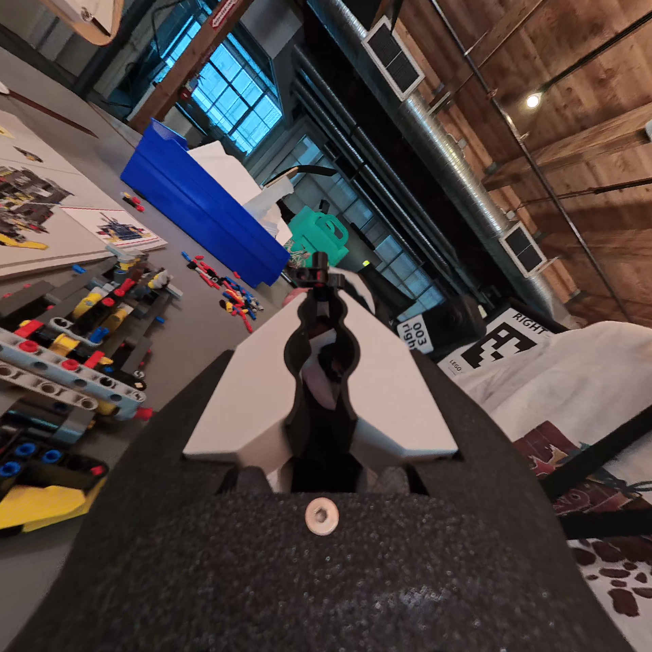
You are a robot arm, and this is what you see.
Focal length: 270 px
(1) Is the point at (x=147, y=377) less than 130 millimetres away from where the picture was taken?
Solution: no
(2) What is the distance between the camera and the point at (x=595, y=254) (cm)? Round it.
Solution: about 327 centimetres
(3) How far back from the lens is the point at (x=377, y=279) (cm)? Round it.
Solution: about 154 centimetres
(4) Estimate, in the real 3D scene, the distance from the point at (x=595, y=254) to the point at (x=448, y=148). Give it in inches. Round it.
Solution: about 85 inches
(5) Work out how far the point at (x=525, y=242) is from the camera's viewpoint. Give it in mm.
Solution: about 3532 millimetres
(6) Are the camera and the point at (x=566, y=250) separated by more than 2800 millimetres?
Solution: yes
